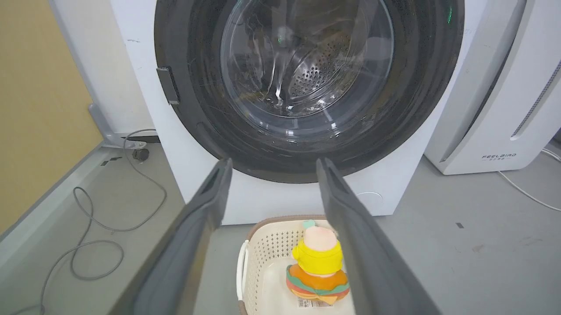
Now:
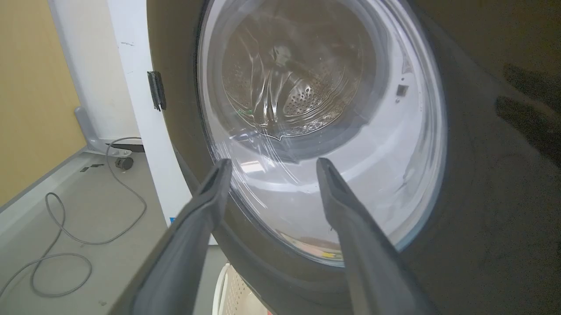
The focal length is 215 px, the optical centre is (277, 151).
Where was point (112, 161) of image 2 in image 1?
[129, 153]
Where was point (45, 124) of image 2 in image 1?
[63, 123]
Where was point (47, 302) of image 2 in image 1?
[87, 284]
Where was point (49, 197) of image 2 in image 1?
[76, 191]
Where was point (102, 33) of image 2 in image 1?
[105, 28]
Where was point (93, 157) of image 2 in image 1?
[111, 151]
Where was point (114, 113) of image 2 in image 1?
[126, 107]
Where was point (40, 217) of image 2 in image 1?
[70, 209]
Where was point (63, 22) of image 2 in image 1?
[66, 21]
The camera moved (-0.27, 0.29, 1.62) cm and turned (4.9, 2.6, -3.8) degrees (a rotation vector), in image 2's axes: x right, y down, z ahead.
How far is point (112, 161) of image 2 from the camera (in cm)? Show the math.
In image 1: (129, 153)
Lens distortion: small
Corrected for the turn = (129, 153) rotated by (-4.9, -2.6, 3.8) degrees = (113, 161)
Parallax in x = 113 − 112 = 1 px, too small to triangulate
Depth by eye ≈ 94.8 cm
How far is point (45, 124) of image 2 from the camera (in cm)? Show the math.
In image 1: (63, 123)
Lens distortion: too large to triangulate
Depth by eye ≈ 72.3 cm
